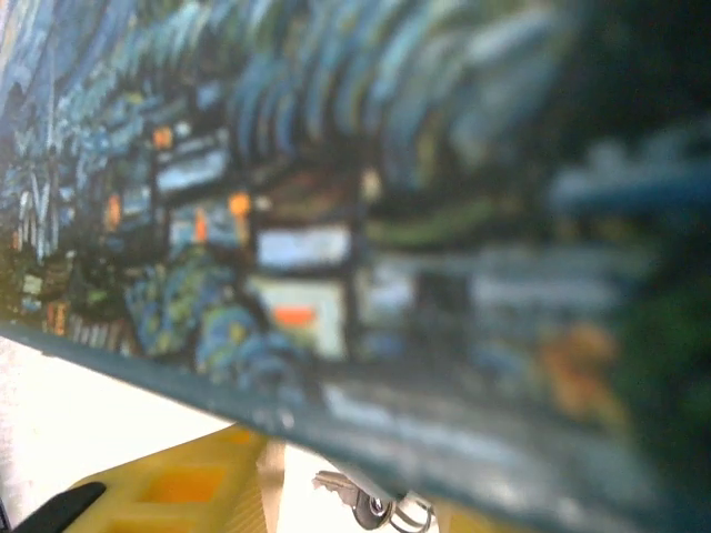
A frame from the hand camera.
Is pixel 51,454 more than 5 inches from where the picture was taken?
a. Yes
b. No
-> a
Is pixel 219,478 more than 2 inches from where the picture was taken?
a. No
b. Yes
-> b
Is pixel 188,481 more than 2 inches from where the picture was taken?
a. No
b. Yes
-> b
